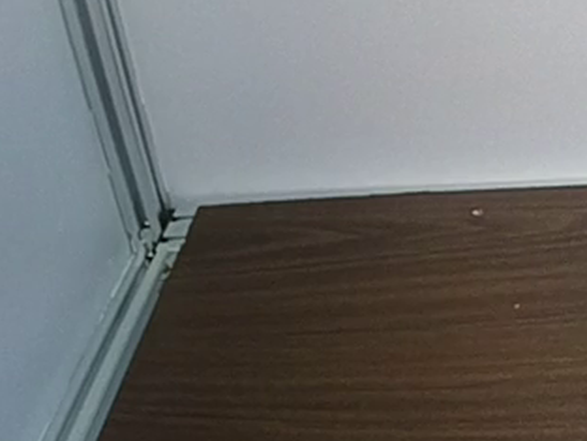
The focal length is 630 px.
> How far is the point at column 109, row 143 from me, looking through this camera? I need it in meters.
Approximately 0.466 m
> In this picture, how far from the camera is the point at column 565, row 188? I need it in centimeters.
Approximately 43.0 cm
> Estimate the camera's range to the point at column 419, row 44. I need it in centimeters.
Approximately 42.7 cm
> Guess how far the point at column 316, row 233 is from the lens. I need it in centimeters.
Approximately 42.1 cm
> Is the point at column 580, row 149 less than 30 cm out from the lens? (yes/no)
No
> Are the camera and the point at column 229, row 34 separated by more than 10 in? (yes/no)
Yes
